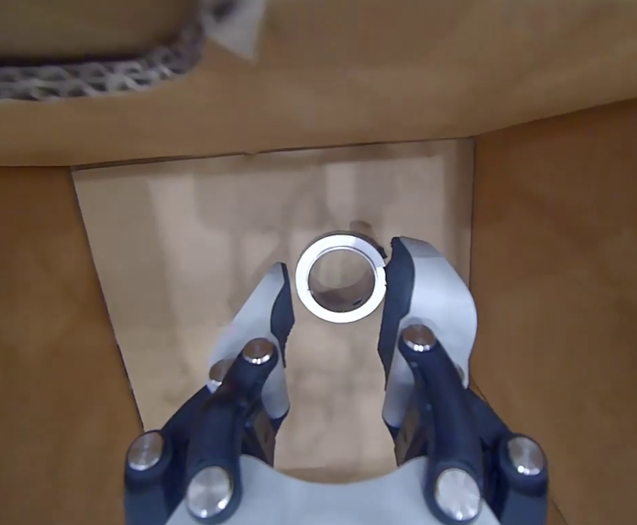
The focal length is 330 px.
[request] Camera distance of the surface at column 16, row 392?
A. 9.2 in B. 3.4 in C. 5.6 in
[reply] C.
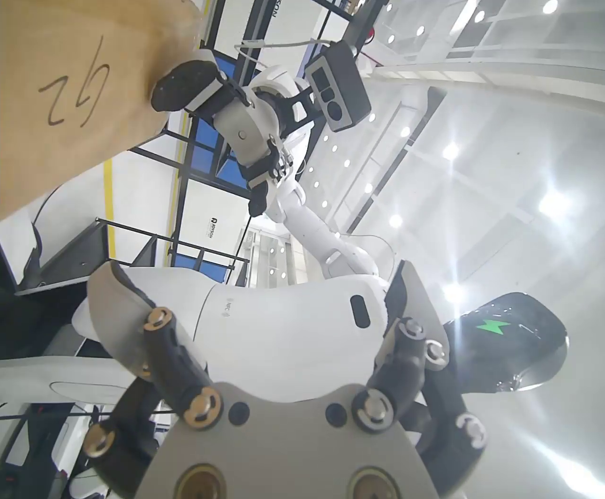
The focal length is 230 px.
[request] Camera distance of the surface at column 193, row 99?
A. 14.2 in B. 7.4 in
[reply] B.
